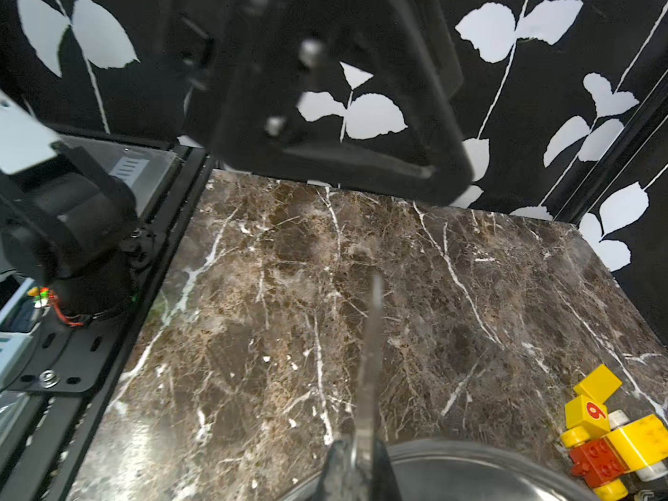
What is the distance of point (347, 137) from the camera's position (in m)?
0.573

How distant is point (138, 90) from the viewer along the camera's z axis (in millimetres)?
529

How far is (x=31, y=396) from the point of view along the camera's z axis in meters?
0.285

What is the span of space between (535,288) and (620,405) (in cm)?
17.5

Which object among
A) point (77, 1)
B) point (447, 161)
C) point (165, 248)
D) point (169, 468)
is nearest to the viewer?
point (447, 161)

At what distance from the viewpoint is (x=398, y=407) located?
32.2 cm

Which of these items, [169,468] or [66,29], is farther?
[66,29]

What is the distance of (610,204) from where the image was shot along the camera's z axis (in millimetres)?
587

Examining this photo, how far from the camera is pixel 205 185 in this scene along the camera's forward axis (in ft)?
1.735

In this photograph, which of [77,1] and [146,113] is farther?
[146,113]

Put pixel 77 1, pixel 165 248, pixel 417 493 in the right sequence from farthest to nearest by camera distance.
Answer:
pixel 77 1 → pixel 165 248 → pixel 417 493

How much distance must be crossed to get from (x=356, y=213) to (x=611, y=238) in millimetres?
494

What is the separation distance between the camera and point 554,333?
0.422 meters

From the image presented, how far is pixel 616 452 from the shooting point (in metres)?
0.274

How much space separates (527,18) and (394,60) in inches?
21.07

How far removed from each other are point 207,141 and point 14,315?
372mm

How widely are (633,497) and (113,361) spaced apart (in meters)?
0.515

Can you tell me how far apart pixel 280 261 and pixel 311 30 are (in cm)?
37.4

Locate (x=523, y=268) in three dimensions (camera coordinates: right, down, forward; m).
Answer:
(0.318, 0.029, 0.509)

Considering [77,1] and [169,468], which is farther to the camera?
[77,1]

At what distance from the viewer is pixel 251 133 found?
9.2cm

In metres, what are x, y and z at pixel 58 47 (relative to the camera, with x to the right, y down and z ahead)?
(-0.388, -0.268, 0.494)

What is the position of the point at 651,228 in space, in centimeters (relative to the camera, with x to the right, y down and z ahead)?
(54.2, -3.5, 50.8)
